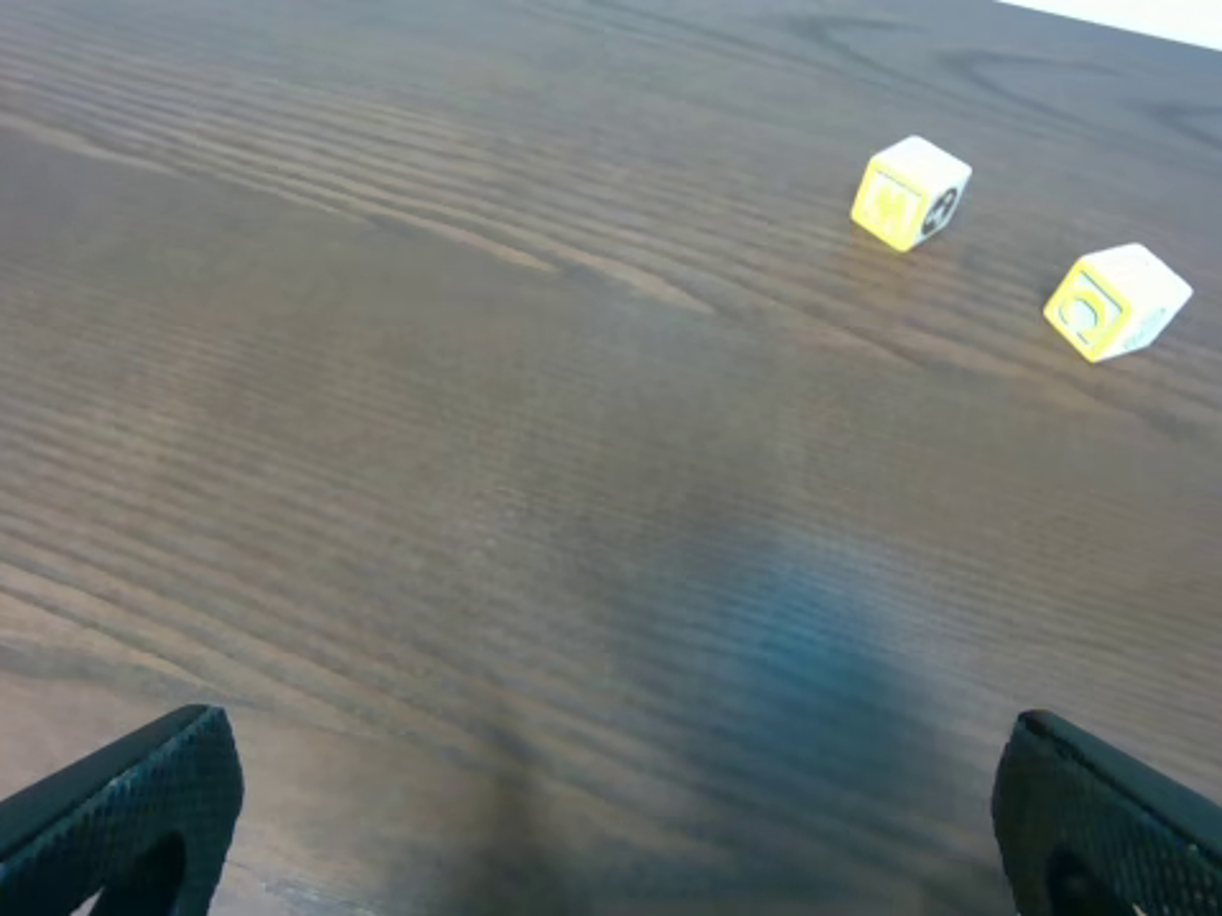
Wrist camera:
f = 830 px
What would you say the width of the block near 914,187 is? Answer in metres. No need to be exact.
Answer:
0.04 metres or so.
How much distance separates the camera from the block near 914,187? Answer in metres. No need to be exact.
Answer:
About 0.32 metres.
